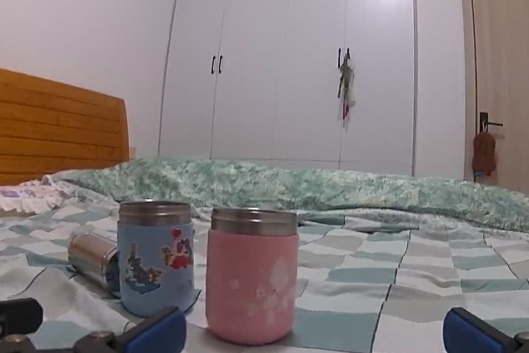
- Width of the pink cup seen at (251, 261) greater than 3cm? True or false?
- true
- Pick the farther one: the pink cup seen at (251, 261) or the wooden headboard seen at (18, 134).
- The wooden headboard is farther.
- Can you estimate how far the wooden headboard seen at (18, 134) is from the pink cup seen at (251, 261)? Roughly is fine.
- Straight line: 167cm.
